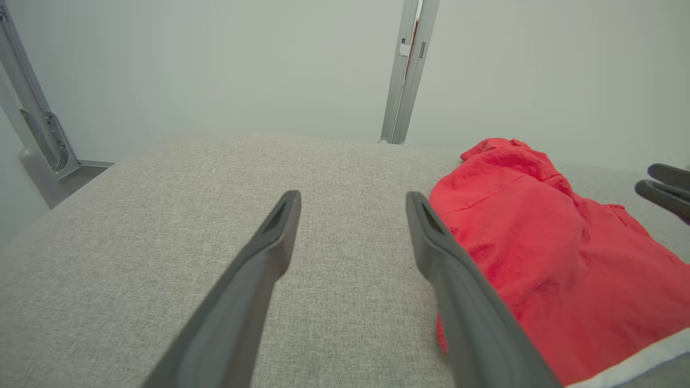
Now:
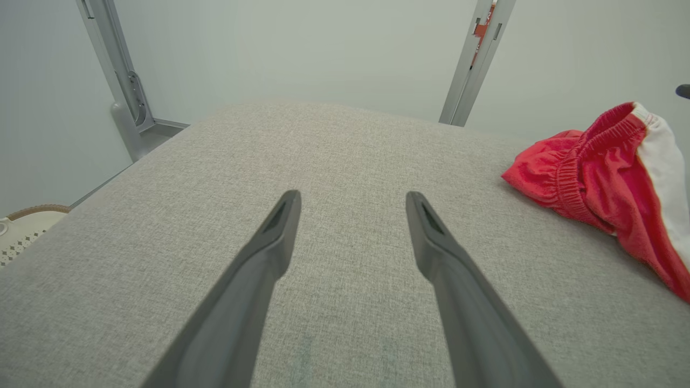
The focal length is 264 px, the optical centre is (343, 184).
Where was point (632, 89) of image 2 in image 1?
[546, 93]
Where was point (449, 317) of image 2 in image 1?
on the gripper
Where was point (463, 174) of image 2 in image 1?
[392, 196]
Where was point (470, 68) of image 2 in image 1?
[402, 86]
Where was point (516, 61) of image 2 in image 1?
[442, 77]
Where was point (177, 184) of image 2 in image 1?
[72, 247]
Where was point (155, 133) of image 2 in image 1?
[79, 176]
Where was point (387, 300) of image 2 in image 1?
[308, 355]
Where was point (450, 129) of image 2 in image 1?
[383, 148]
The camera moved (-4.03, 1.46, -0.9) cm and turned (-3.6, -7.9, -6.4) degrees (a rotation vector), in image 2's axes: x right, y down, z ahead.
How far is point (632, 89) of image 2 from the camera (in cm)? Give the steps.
In image 1: (546, 93)
Lens distortion: too large to triangulate
Depth ≈ 58.1 cm
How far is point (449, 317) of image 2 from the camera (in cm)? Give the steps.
In image 1: it moves with the camera, so can't triangulate
Depth ≈ 6.5 cm
